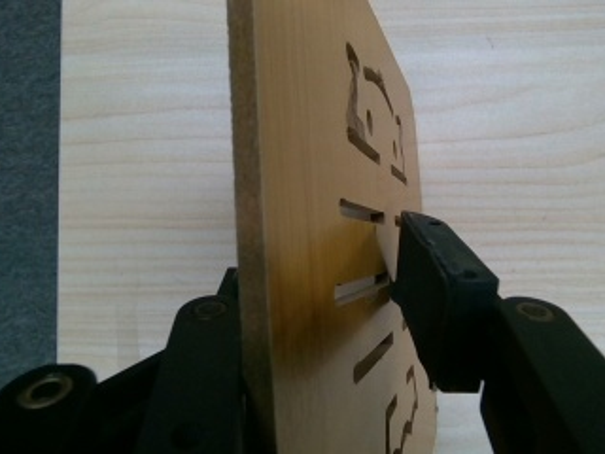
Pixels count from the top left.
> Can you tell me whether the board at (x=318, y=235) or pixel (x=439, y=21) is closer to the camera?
the board at (x=318, y=235)
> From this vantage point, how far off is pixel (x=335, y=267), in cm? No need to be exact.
8 cm
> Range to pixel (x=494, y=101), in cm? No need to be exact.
18 cm
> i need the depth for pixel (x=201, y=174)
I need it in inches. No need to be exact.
7 in
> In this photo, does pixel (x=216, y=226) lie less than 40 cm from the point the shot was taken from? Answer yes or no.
yes
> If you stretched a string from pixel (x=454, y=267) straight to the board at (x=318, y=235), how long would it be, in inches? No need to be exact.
1 in
